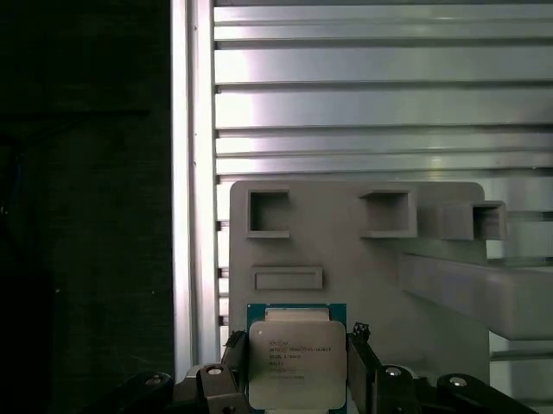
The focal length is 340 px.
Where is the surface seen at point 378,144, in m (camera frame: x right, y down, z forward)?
(0.091, -0.059, 0.299)

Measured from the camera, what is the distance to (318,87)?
301 millimetres

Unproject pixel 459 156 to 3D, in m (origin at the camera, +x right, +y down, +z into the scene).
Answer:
(0.162, -0.049, 0.300)

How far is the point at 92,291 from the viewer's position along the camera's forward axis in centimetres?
110.6

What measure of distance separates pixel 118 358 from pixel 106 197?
1.723 feet

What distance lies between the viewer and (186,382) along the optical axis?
0.356 ft

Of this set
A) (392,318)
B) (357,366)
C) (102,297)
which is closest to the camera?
(357,366)

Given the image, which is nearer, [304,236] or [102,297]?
[304,236]

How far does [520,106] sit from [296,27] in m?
0.212

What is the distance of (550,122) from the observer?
303 millimetres

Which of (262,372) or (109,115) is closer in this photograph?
(262,372)

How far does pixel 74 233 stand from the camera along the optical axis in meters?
1.119

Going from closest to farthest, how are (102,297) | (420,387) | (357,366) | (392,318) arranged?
1. (420,387)
2. (357,366)
3. (392,318)
4. (102,297)

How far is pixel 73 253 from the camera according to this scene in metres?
1.115

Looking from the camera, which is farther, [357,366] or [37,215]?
[37,215]

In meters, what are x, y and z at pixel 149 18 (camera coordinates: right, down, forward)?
(-0.427, -0.654, 1.145)

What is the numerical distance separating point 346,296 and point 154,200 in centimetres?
96.4

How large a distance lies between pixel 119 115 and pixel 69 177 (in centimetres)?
26.6

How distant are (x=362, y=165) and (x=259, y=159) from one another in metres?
0.090

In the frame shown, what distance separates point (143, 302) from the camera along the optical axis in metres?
1.104

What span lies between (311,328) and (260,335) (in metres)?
0.023

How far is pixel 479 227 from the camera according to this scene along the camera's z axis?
0.274m

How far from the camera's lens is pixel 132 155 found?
113.2 centimetres
